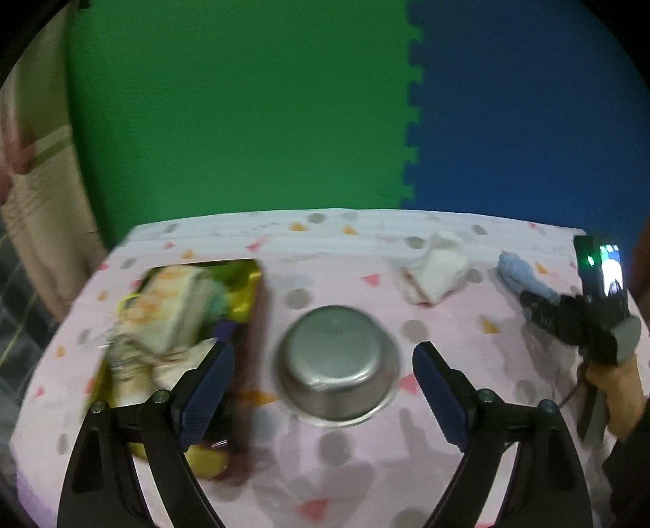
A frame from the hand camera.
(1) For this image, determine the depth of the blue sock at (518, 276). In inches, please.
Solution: around 10 in
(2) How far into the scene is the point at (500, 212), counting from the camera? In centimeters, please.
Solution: around 41 cm
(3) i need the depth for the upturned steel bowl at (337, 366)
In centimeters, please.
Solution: around 19 cm
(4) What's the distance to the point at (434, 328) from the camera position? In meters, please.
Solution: around 0.25 m
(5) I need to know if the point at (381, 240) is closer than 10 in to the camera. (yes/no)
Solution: no
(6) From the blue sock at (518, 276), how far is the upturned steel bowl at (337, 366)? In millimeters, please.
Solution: around 265 mm
